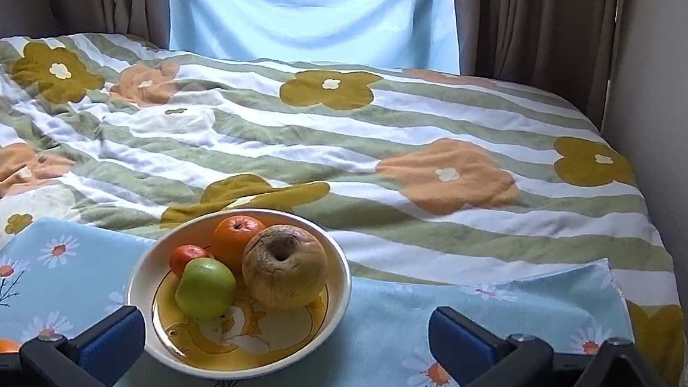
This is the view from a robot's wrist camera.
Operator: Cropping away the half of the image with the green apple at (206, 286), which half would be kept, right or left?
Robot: right
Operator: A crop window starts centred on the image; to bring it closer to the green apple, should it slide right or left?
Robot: left
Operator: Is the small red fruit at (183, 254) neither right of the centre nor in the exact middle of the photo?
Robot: yes
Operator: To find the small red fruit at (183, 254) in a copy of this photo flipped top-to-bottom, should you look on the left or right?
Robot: left
